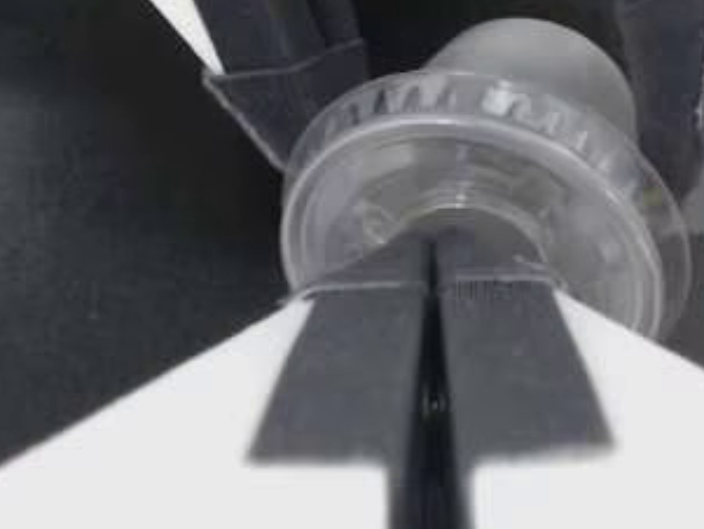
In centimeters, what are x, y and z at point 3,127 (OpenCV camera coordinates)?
(-4.4, -1.8, 19.3)

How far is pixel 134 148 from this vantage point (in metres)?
0.192

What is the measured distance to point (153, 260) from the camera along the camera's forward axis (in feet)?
0.610

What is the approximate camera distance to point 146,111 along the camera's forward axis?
19.4 cm

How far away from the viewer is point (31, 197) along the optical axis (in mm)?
189

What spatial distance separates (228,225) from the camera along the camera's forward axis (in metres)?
0.188

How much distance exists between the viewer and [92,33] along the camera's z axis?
0.198 m

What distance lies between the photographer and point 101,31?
0.199 meters

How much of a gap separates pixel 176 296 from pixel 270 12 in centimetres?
4.7

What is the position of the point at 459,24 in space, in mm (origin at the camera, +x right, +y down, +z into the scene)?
(14, -32, 199)

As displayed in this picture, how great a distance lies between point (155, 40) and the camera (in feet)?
0.650

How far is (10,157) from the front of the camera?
0.191 m

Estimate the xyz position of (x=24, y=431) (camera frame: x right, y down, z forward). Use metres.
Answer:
(-0.038, 0.019, 0.178)
